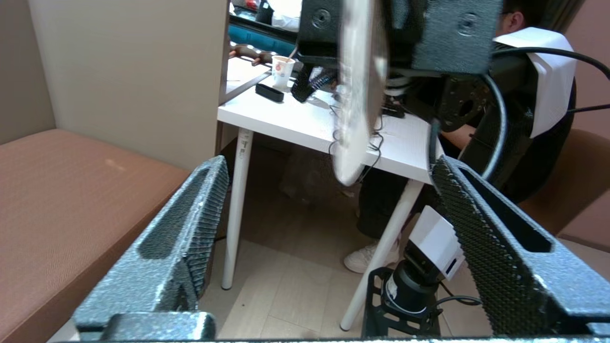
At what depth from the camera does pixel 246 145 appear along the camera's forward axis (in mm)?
847

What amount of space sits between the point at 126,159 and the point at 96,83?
212 millimetres

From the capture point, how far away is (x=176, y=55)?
728 millimetres

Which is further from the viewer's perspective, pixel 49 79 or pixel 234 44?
pixel 234 44

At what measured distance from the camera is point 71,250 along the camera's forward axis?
0.568 metres

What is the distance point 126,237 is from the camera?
648 millimetres

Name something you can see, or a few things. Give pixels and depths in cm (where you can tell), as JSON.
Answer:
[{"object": "card", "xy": [355, 95], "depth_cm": 9.9}, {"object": "person", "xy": [510, 23]}, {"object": "stand", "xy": [428, 266], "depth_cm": 54.8}]

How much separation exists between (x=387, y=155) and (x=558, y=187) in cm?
89.6

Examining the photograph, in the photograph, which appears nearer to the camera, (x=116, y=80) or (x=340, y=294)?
(x=116, y=80)

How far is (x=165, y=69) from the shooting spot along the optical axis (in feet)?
2.468

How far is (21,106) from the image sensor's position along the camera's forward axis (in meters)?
0.799

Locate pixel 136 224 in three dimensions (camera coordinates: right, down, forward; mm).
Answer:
(-365, 106, 671)

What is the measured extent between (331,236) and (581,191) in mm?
1012

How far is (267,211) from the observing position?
5.198 feet

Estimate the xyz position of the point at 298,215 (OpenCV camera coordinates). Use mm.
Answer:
(-34, 207, 1638)

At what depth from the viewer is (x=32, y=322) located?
1.553ft

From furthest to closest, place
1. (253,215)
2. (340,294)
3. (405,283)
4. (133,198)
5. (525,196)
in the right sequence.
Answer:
(253,215), (340,294), (525,196), (133,198), (405,283)

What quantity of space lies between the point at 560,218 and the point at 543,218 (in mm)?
52
